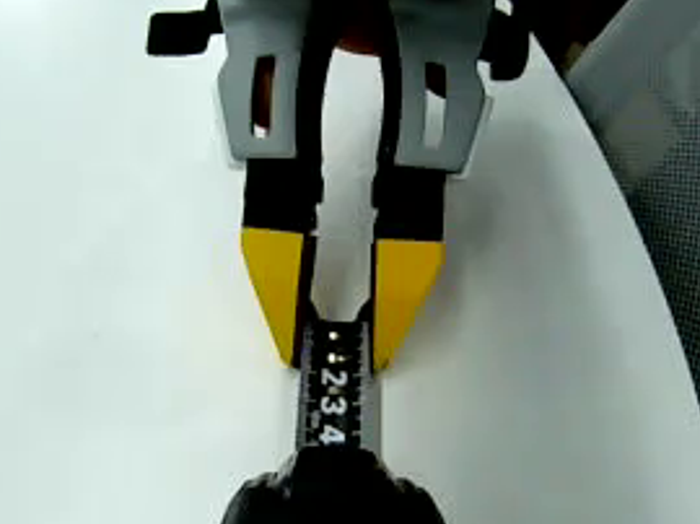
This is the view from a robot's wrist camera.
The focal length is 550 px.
What is the true 3D distance from the spot at (149, 245) to the spot at (584, 330)? Use cm.
18.6 cm
Is the spot at (68, 457) set back farther from the camera than the spot at (128, 131)?
no
quick check: the spot at (149, 245) or the spot at (359, 76) closer to cam?
the spot at (149, 245)
